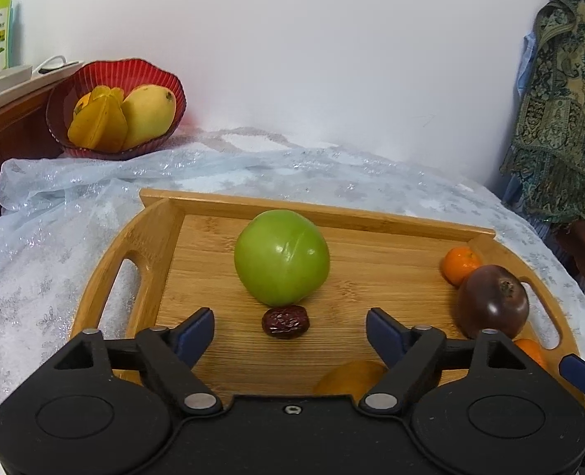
**Question:** Let me know the depth of the big green fruit. Use centimetres. A rough figure will do.
**Answer:** Approximately 17 cm

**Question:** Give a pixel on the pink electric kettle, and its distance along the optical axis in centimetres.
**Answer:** I don't see a pink electric kettle.

**Question:** Point to a small red date, then give the depth in centimetres.
**Answer:** x=285, y=322, 18 cm

**Question:** Find the depth of the point at x=50, y=293. Use centimetres. A rough figure will do.
**Answer:** Approximately 18 cm

**Question:** nearer the camera? the point at x=102, y=24 or the wooden tray at x=158, y=242
**Answer:** The wooden tray at x=158, y=242

